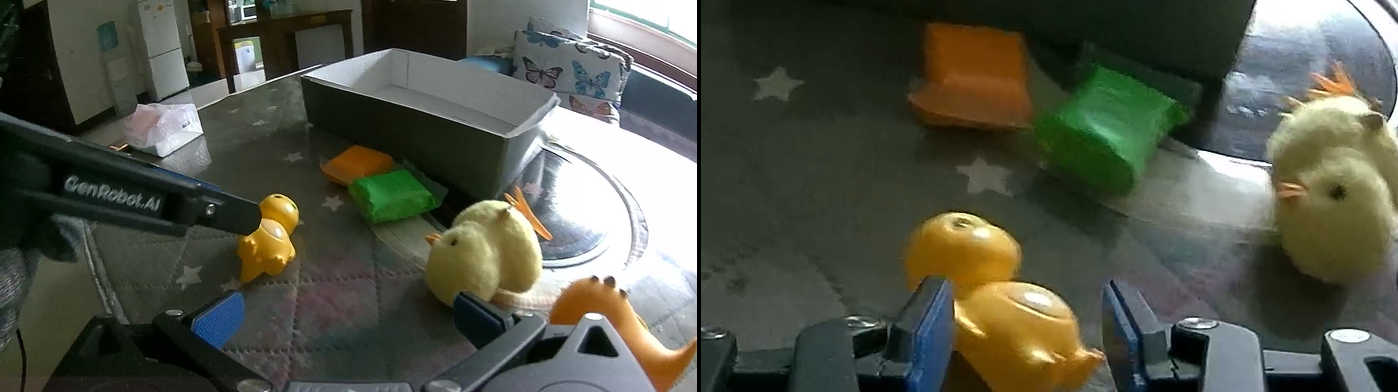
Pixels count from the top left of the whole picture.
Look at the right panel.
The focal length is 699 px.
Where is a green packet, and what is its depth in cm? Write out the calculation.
Position in the image: (1102, 128)
Opposite edges: (1066, 99), (1149, 159)
Size in the image = √((1149 - 1066)² + (159 - 99)²) = 102 px
Physical size ≈ 4.0 cm
Depth = focal length · physical size / size in the image = 699 · 4.0 / 102 = 27.4 cm
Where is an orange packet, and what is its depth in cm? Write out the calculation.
Position in the image: (971, 76)
Opposite edges: (926, 73), (1027, 79)
Size in the image = √((1027 - 926)² + (79 - 73)²) = 101 px
Physical size ≈ 4.2 cm
Depth = focal length · physical size / size in the image = 699 · 4.2 / 101 = 29.1 cm
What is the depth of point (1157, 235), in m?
0.267
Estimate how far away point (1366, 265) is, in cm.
23.5
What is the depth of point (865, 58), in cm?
32.4
